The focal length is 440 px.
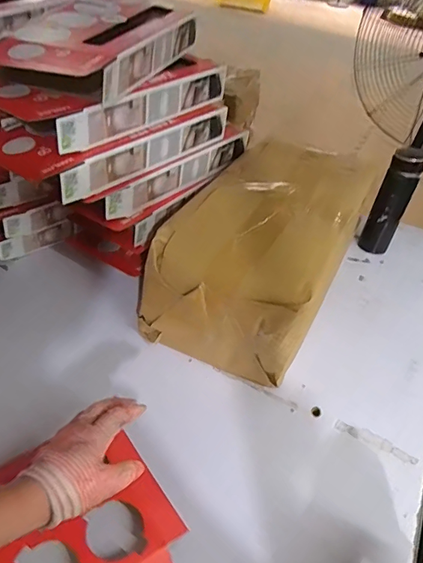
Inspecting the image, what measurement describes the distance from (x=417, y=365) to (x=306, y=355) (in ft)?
0.66

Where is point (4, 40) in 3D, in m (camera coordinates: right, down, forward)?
(-0.263, -0.306, 0.557)

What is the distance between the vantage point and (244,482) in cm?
57.5

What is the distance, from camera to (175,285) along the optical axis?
25.19 inches

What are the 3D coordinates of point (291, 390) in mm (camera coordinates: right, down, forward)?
(128, 174, 693)

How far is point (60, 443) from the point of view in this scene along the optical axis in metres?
0.44

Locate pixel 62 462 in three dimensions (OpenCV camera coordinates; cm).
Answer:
(-14.1, 17.2, 40.8)

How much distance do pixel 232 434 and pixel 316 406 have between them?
0.480ft

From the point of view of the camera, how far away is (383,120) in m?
1.66

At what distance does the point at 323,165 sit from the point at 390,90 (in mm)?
1045

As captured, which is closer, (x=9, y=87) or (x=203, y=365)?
(x=9, y=87)

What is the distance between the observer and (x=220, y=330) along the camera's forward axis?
641mm

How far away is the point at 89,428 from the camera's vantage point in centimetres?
45.4

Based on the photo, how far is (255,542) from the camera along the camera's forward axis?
0.52 meters

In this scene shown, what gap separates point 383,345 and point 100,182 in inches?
22.29

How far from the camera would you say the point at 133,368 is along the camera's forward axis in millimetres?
671

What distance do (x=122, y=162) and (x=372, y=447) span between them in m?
0.55

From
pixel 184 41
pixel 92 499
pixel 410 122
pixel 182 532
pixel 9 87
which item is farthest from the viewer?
pixel 410 122

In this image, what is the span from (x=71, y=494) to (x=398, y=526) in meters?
0.41

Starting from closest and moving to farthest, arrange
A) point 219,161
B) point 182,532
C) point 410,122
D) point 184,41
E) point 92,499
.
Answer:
point 92,499 → point 182,532 → point 184,41 → point 219,161 → point 410,122

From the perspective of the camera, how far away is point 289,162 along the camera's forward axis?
2.649ft

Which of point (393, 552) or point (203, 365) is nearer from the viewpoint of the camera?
point (393, 552)

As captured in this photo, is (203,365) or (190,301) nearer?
(190,301)
